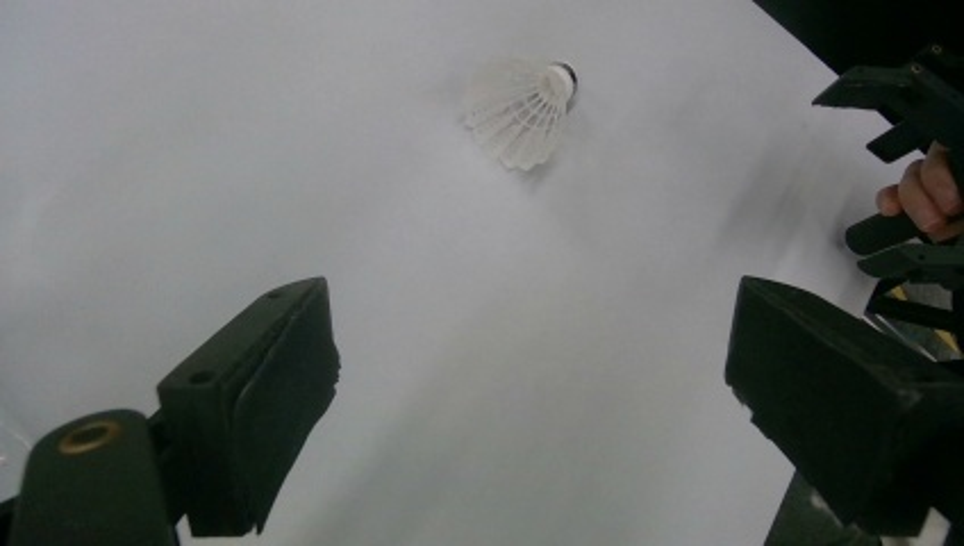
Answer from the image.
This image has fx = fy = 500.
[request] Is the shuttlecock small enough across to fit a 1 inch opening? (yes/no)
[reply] No
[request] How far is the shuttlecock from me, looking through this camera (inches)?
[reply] 12.4 inches, roughly.
